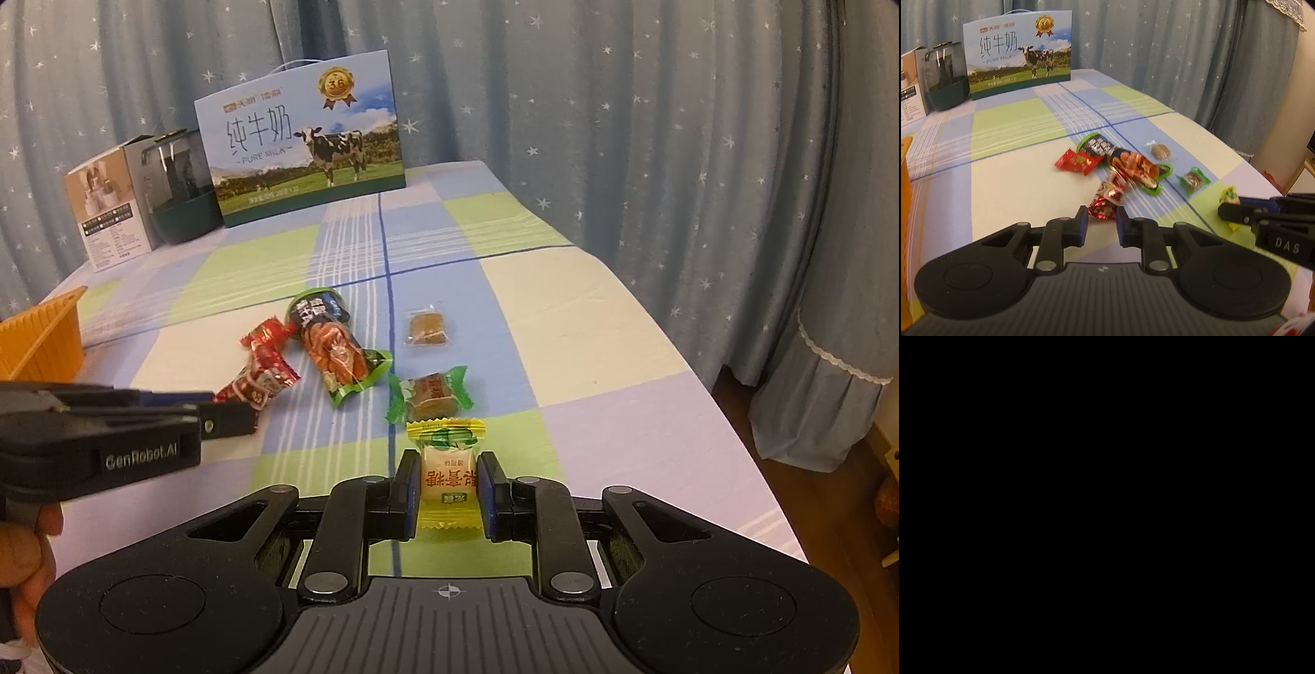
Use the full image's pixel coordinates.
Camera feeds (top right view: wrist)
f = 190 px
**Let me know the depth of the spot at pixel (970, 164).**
21.7 centimeters

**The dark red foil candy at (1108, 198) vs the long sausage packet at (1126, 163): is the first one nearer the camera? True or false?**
true

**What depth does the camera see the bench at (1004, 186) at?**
19.7 centimeters

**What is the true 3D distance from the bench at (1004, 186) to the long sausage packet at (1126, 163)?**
14.0 centimeters

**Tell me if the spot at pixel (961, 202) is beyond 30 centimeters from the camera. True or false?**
false

